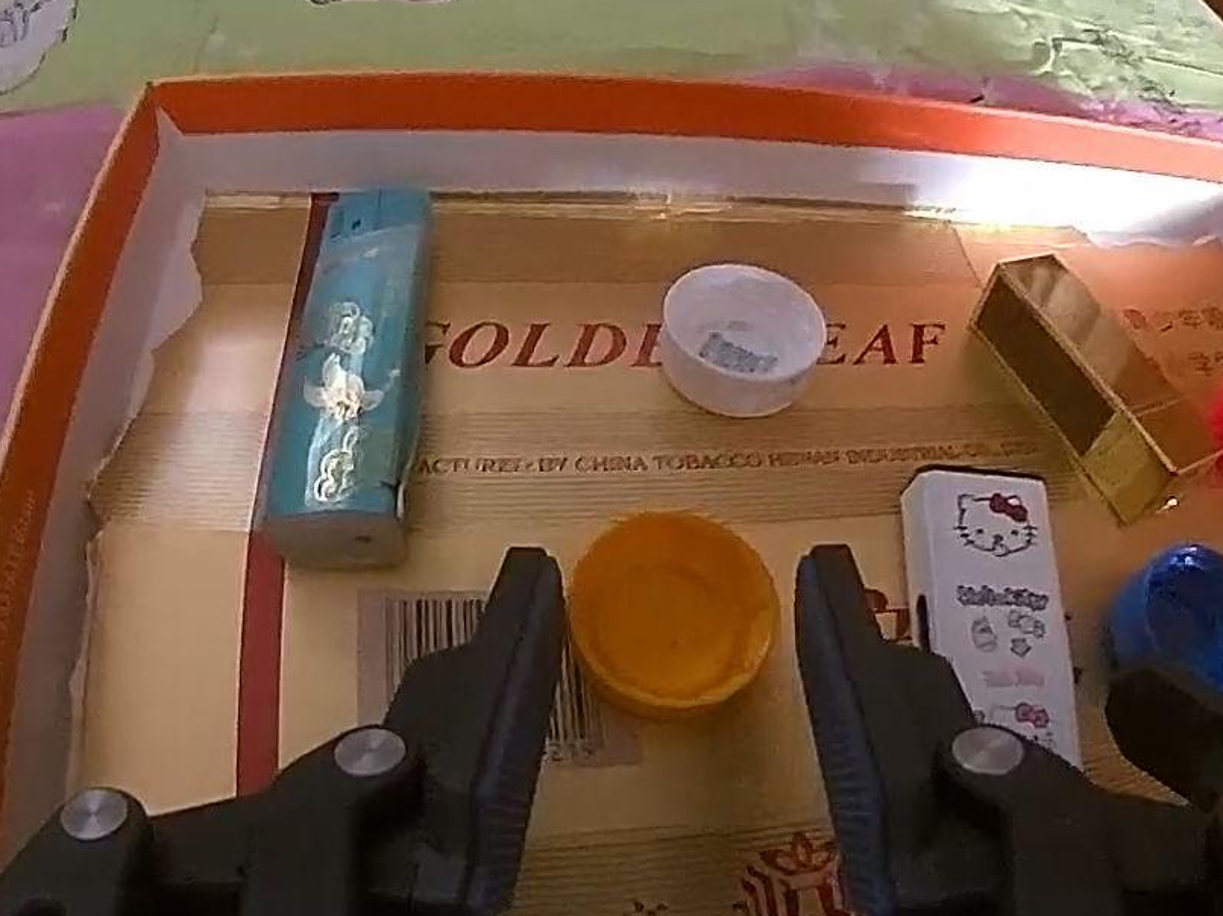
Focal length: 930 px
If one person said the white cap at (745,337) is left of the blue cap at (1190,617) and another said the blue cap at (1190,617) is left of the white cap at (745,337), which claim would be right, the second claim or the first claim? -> The first claim.
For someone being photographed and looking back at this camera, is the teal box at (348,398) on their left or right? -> Right.
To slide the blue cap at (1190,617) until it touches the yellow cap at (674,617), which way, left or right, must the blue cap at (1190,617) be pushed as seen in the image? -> Left.
